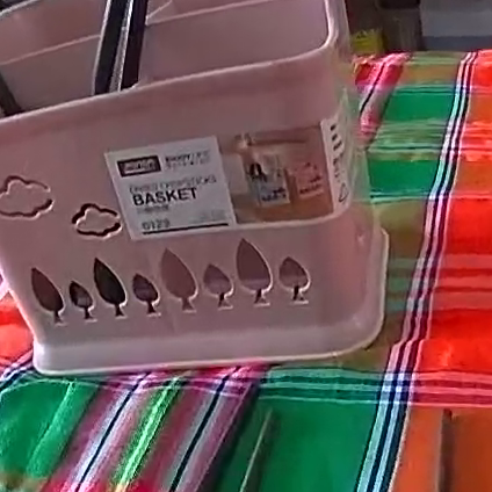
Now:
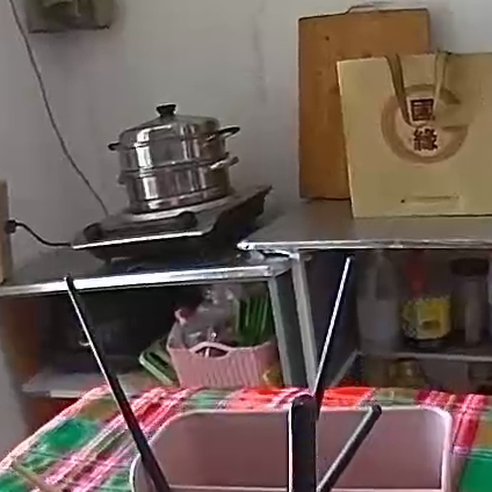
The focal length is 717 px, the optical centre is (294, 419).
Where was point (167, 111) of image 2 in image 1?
out of view
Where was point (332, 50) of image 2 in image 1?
out of view
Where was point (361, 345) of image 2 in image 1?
hidden
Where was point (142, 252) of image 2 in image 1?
hidden
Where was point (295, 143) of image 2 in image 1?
out of view
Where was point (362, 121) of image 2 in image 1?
out of view
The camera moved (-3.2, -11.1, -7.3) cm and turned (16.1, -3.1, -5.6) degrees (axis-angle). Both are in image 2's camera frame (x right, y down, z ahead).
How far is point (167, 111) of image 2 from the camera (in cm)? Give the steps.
Same point in image 1: out of view, so can't triangulate
Depth ≈ 141.5 cm
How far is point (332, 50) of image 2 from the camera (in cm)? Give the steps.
Same point in image 1: out of view, so can't triangulate
Depth ≈ 146.4 cm
